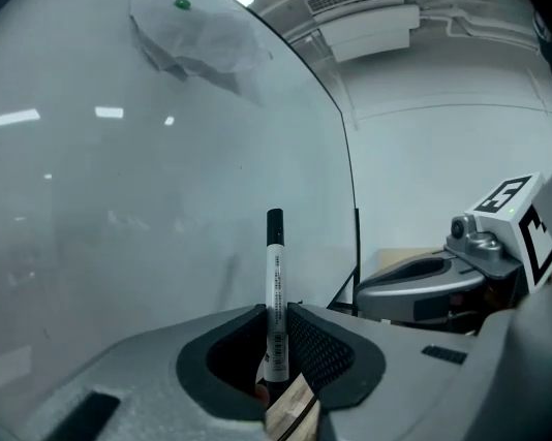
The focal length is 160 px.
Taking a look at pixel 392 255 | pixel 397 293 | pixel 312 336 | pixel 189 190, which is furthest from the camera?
pixel 392 255

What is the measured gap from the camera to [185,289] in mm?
144

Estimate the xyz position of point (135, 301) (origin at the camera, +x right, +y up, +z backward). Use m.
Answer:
(-0.130, -0.074, -0.104)

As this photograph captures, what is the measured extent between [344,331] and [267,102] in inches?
14.13

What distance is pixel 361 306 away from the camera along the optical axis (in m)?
0.115

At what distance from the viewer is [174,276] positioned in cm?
13.7

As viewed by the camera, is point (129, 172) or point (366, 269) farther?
point (366, 269)

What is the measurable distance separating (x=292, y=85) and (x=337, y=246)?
0.523m

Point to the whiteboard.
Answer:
[123,170]

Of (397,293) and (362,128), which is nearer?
(397,293)

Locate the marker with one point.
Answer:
[274, 274]

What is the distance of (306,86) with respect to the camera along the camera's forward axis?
437mm

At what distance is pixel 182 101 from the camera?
0.146 metres

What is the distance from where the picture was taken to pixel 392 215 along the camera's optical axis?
1333mm

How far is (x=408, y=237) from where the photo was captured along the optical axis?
1240mm

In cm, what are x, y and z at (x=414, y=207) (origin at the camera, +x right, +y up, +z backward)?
(131.0, 14.2, -121.4)

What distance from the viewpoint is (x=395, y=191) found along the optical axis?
1311mm

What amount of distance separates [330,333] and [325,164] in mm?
494

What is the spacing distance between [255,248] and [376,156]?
1.720 metres
